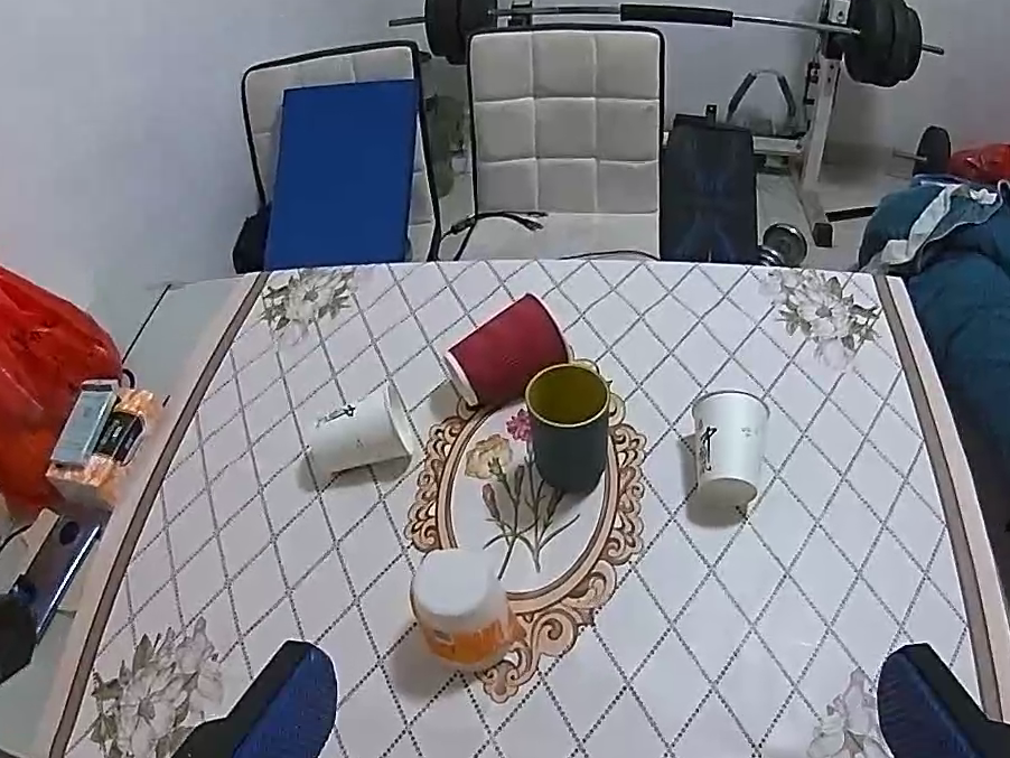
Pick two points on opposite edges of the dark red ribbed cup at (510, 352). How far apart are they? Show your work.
True span ≈ 12.0 cm
Edge pixels: (457, 391), (555, 321)
Span in pixels = √((555 − 457)² + (391 − 321)²) = 120 px
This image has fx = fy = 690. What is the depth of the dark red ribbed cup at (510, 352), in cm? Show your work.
Distance = focal length × true span / span in pixels = 690 × 12.0 / 120 = 69.0 cm
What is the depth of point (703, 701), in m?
0.529
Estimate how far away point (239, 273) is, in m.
1.332
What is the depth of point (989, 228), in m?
1.574
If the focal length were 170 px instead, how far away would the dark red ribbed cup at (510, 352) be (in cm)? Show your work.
Distance = focal length × true span / span in pixels = 170 × 12.0 / 120 = 17.0 cm
